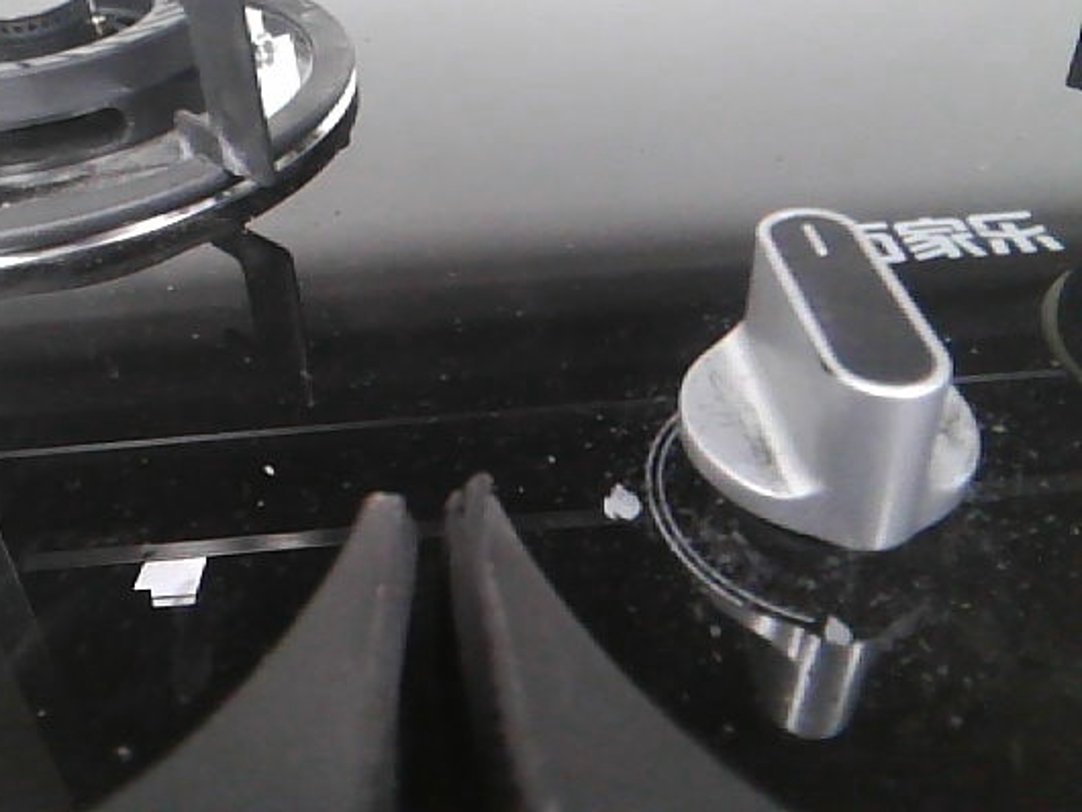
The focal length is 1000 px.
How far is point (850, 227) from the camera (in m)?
0.157
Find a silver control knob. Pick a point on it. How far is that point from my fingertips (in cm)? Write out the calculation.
Where the fingertips would meet: at (426, 567), depth ~ 11.6 cm
Silver control knob: at (831, 390), depth ~ 13.3 cm
Ahead = object depth - fingertip depth = 13.3 - 11.6 = 1.7 cm
Right of the fingertips ~ 5.3 cm
Down from the fingertips ~ -1.9 cm
Straight-line distance = sqrt(ahead**2 + right**2 + down**2) = sqrt(1.7**2 + 5.3**2 + (-1.9)**2) = 5.9 cm
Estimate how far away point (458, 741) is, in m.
0.094
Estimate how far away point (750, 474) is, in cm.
15.0
